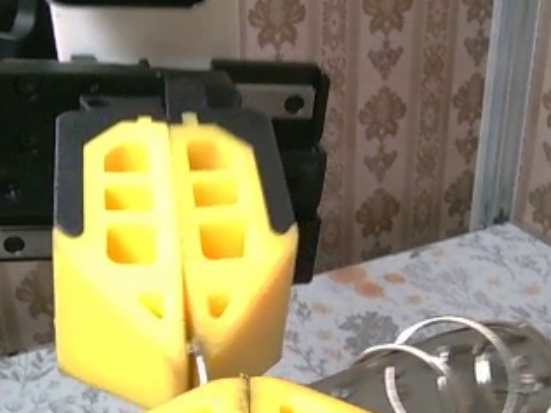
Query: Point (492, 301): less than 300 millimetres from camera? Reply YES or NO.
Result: NO
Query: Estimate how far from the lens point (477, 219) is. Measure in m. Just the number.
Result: 0.978
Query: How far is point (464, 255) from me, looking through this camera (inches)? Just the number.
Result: 33.0
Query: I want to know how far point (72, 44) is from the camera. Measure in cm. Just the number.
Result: 18.3
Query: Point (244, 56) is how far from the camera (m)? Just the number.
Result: 0.730
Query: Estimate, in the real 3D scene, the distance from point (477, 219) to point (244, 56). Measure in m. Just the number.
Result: 0.442
